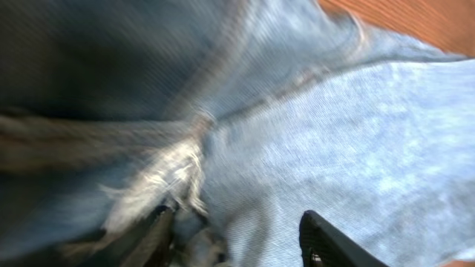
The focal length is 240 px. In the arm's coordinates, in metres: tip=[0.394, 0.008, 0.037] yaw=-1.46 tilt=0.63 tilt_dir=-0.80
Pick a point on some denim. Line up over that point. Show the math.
Denim: pixel (335, 100)
Where the gripper would land: (194, 186)
Offset right in the image ≈ 0.118 m
Offset up in the image ≈ 0.052 m
Image right, in the arm's axes = (cos(yaw), sin(yaw)) = (cos(-1.46), sin(-1.46)) = (0.111, -0.994)
Image up, in the arm's axes = (-sin(yaw), cos(yaw)) = (0.994, 0.111)
Move = offset right · image right + offset up · image up = 0.118 · (0.111, -0.994) + 0.052 · (0.994, 0.111) = (0.065, -0.112) m
Target = tip + move = (0.394, 0.008) + (0.065, -0.112) = (0.459, -0.104) m
Length of the move = √(0.065² + (-0.112)²) = 0.129 m
Lined up before moving (within 0.02 m)? 0.129 ≥ 0.02, so no
